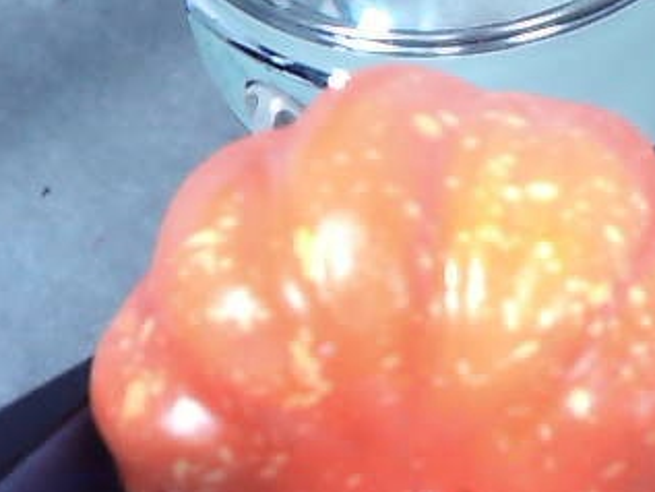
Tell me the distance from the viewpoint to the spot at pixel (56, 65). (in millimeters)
It's 513 millimeters away.
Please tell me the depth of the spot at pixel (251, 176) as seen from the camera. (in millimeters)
About 92 millimeters.
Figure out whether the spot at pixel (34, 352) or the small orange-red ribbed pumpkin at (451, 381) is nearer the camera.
Should be the small orange-red ribbed pumpkin at (451, 381).
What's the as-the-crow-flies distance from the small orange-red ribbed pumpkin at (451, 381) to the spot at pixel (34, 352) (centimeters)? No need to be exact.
Around 39 centimeters.
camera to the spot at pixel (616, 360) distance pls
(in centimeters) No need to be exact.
Looks like 8 centimeters.
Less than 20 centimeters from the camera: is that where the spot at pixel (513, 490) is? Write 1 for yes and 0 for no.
1
